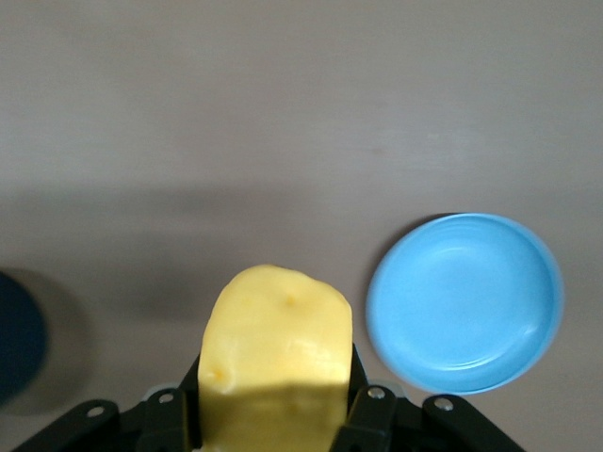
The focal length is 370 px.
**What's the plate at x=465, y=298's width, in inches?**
8.0 inches, roughly.

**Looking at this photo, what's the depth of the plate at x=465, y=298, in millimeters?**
It's about 387 millimeters away.

